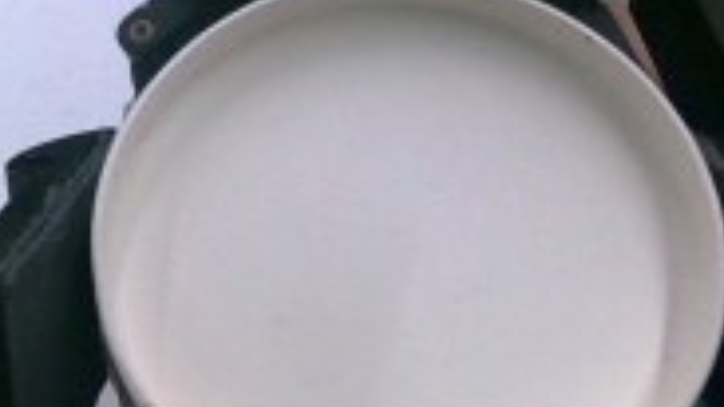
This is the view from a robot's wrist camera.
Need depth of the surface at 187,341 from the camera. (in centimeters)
About 8 centimeters from the camera.
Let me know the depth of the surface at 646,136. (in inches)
The surface at 646,136 sits about 4 inches away.
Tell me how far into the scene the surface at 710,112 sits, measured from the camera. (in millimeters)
158 millimeters or so.
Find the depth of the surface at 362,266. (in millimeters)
Close to 87 millimeters.
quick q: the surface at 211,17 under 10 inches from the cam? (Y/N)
Y
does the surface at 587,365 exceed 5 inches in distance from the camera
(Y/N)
N
